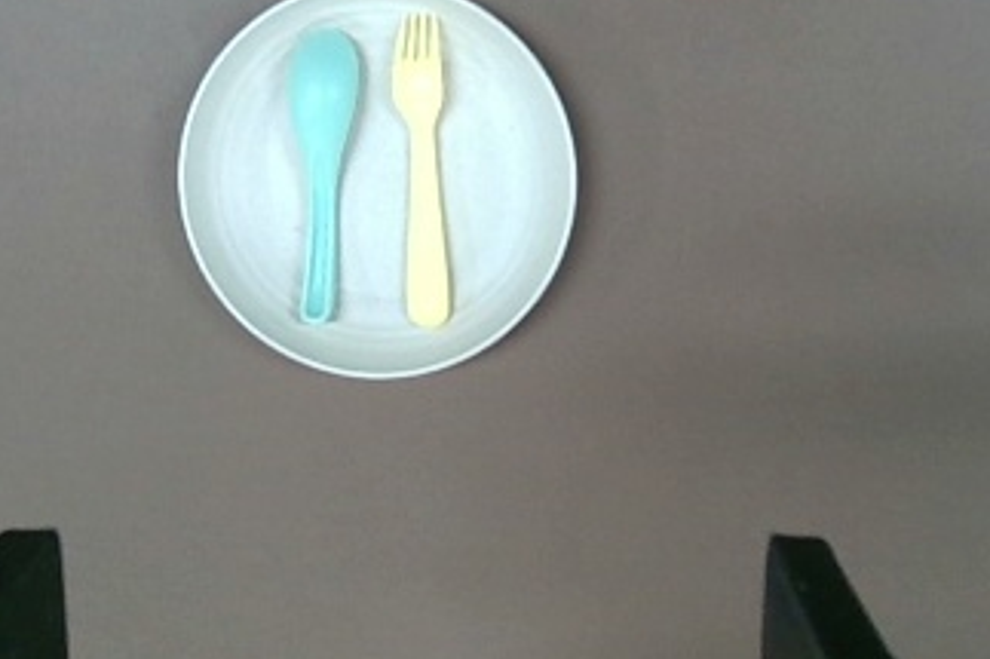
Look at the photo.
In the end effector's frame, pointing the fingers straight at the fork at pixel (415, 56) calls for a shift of 0.028 metres left and 0.077 metres up.
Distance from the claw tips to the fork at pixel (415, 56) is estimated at 0.450 metres.
